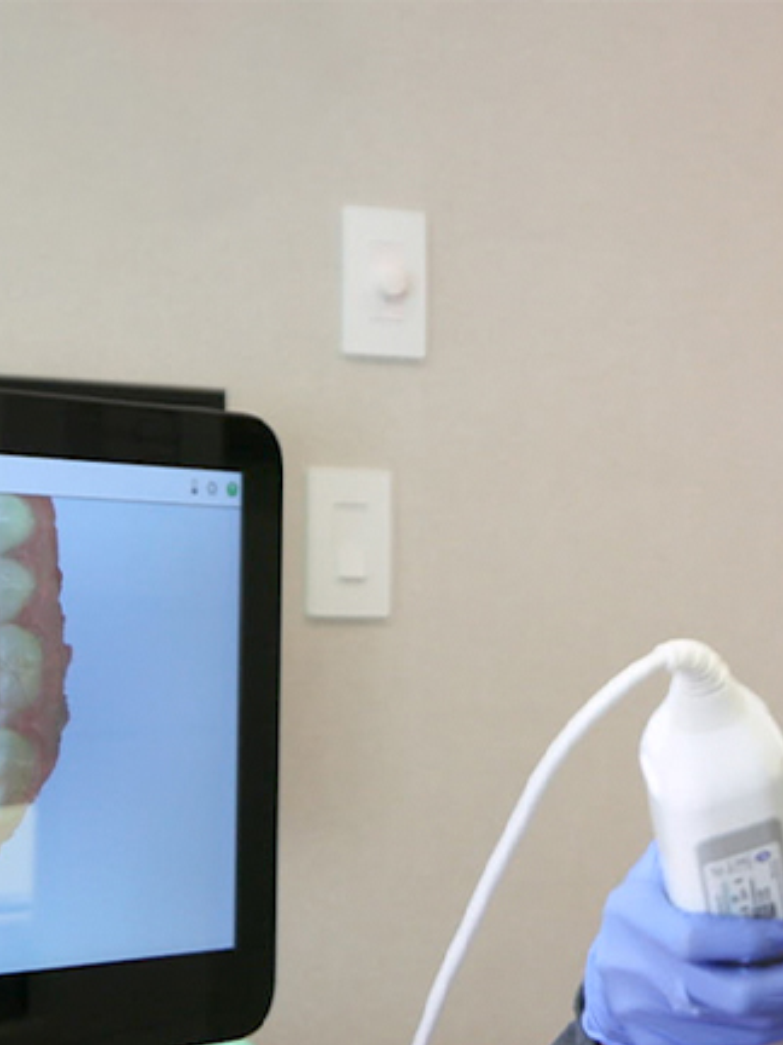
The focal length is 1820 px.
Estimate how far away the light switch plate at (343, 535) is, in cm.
168.0
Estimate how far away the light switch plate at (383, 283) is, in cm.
168.3
